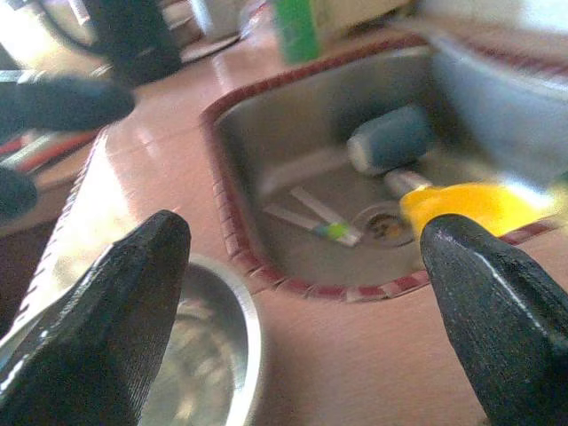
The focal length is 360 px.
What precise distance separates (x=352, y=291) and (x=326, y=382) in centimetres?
4.9

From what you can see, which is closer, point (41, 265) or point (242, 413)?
point (242, 413)

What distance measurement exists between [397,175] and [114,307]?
47.5 centimetres

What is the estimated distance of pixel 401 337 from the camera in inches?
6.13

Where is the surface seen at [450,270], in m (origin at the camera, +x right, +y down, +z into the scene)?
(0.040, 0.015, 0.086)

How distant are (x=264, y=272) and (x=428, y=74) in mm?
425

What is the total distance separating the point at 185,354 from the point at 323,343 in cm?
6.9

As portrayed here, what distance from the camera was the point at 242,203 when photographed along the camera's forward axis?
0.287 m

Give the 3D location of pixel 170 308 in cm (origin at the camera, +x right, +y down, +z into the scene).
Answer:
(-2.7, 2.4, 8.7)

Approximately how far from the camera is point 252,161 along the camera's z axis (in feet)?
1.707

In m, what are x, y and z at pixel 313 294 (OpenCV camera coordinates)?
(0.016, 0.045, 0.187)

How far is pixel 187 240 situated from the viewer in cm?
9.9

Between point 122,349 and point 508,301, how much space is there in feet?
0.231

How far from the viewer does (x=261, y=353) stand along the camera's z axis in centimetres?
14.3

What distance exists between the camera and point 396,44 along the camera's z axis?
50.6 centimetres

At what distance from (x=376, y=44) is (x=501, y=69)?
0.616 feet

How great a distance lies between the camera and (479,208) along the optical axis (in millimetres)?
353

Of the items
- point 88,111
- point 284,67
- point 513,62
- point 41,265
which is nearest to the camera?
point 88,111

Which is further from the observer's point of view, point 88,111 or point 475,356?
point 88,111

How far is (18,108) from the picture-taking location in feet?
0.566

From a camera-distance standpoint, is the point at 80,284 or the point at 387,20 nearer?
the point at 80,284

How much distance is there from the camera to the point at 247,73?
55.6 centimetres

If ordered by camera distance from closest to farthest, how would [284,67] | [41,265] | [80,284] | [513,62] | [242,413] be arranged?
[80,284]
[242,413]
[41,265]
[513,62]
[284,67]
